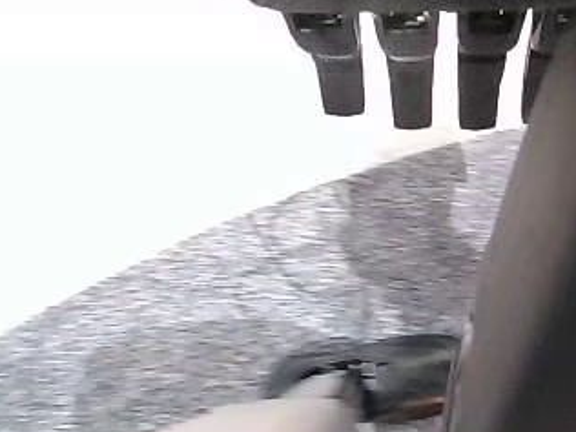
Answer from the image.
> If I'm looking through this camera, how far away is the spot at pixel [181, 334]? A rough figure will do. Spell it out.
twenty inches
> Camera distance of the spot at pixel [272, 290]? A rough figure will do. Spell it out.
twenty inches
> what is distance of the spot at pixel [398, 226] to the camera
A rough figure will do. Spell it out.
nineteen inches
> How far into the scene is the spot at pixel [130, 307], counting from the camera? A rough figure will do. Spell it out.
twenty inches
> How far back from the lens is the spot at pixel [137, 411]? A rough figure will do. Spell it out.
twenty inches
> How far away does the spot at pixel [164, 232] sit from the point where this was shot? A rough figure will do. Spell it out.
twenty-one inches
